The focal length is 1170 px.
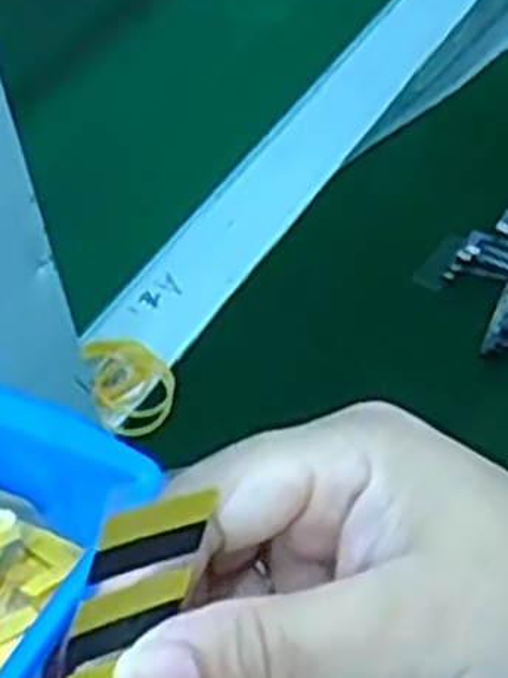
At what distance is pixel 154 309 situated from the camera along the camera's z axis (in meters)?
0.493

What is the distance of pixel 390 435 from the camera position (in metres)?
0.227

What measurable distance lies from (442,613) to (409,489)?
2.6cm

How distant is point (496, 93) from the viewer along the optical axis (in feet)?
2.205

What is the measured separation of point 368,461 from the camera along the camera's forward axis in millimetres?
225

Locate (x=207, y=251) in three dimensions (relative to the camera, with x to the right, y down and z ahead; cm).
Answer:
(-1.9, -3.7, 50.3)

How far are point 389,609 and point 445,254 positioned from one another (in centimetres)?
30.4

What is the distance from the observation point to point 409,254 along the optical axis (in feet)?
1.653

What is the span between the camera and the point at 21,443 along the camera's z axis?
0.366 metres

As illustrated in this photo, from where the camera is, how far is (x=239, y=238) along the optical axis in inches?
19.86

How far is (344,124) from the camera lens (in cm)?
56.0

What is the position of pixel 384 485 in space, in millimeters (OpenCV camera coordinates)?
(25, 28, 222)

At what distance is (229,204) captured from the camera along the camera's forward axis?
1.693ft

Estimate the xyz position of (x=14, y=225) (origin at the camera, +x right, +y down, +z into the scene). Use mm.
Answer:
(-72, -34, 361)
